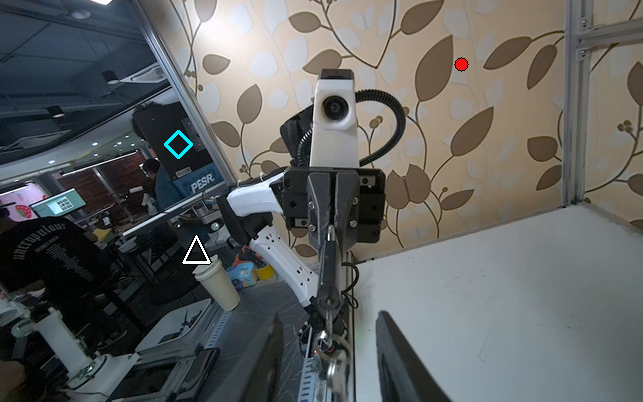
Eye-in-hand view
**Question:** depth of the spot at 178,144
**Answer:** 80.7 cm.

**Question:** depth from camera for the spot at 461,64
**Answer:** 61.5 cm.

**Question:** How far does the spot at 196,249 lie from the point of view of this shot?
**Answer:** 151.6 cm.

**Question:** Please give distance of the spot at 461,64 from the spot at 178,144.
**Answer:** 93.7 cm.

